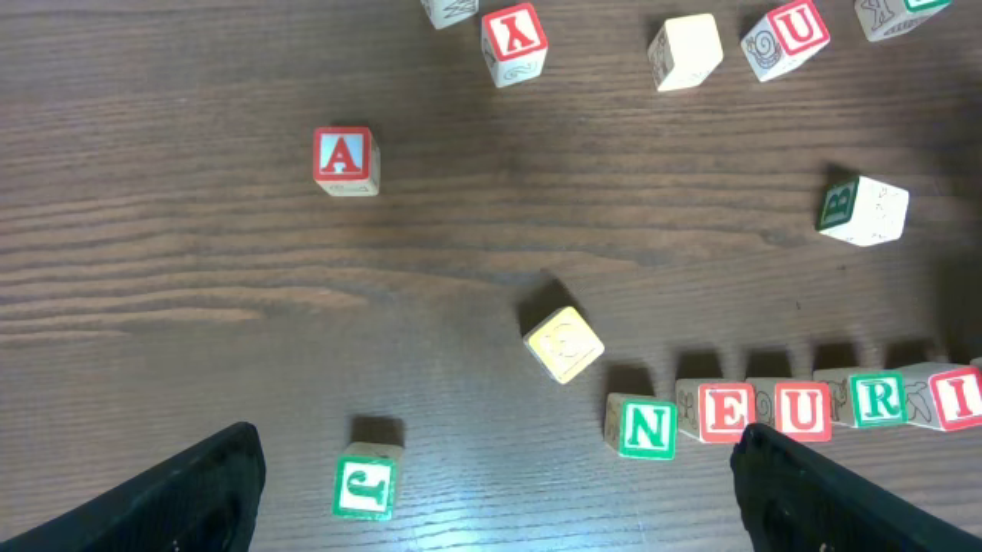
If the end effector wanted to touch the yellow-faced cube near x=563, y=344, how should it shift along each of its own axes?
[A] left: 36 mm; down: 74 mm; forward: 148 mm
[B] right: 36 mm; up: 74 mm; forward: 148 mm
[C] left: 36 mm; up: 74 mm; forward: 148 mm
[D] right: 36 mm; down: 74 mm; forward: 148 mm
D

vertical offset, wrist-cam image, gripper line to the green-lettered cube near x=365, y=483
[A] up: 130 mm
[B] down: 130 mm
B

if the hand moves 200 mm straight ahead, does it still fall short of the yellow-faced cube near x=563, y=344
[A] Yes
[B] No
B

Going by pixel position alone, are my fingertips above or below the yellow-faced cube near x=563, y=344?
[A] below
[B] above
A

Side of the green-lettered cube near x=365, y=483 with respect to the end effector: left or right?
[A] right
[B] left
B

